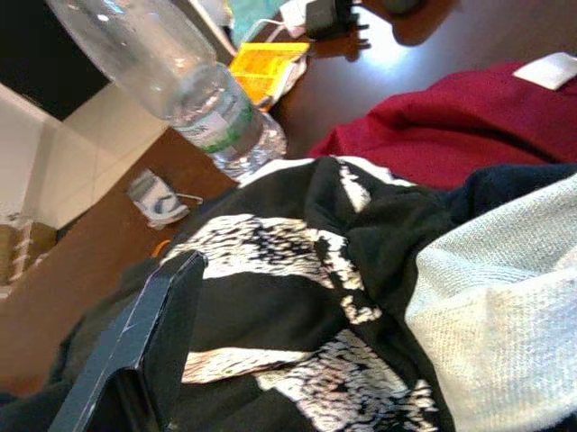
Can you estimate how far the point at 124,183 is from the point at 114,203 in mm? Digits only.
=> 38
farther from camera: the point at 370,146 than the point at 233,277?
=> yes
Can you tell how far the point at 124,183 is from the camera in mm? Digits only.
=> 531
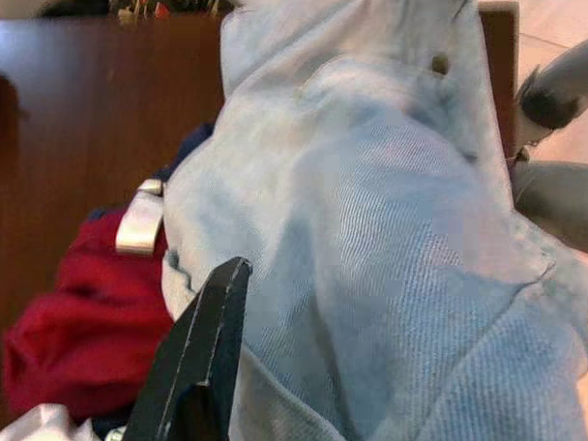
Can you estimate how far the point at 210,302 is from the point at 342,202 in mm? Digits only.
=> 59
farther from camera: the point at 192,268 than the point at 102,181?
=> no
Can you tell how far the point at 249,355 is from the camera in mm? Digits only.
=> 115
